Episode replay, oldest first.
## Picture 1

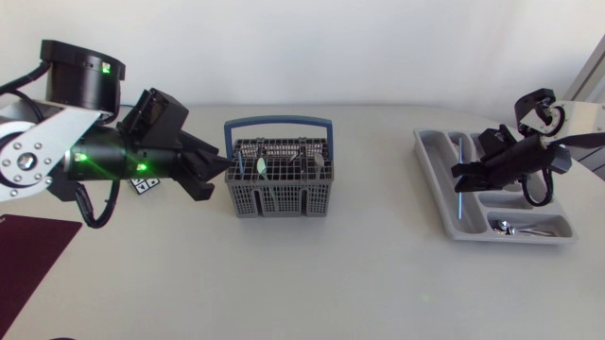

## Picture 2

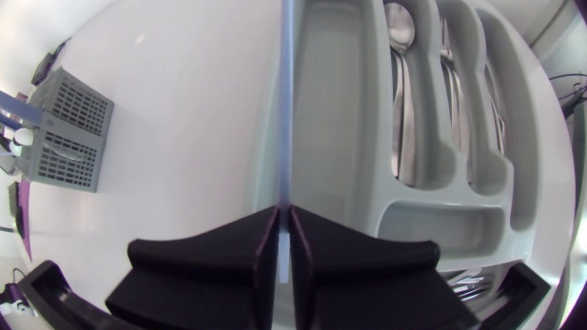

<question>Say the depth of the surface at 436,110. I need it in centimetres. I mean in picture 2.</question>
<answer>Around 15.6 centimeters</answer>
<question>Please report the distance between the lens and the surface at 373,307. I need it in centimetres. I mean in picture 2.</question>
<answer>Around 3.5 centimeters</answer>
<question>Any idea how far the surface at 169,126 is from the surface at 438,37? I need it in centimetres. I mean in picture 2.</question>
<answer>Around 30.1 centimeters</answer>
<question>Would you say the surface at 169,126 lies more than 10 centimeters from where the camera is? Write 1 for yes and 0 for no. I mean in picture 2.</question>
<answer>1</answer>
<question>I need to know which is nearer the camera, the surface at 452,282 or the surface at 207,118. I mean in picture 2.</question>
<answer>The surface at 452,282</answer>
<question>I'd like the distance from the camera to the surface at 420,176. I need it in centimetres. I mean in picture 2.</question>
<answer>Around 16.6 centimeters</answer>
